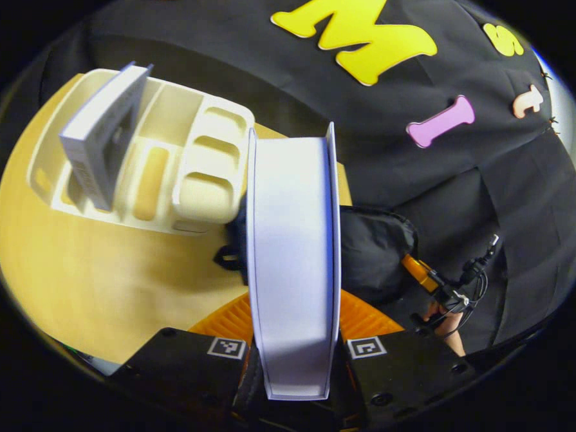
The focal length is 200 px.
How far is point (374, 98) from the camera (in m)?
0.471
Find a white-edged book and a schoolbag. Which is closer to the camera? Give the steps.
White-edged book: at (292, 252), depth ≈ 8.5 cm
Schoolbag: at (377, 252), depth ≈ 39.4 cm
Compare the depths: 8.5 < 39.4
Answer: white-edged book
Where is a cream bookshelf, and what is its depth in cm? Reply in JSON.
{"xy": [191, 161], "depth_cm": 25.1}
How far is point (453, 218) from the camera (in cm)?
73.9
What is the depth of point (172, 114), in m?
0.273
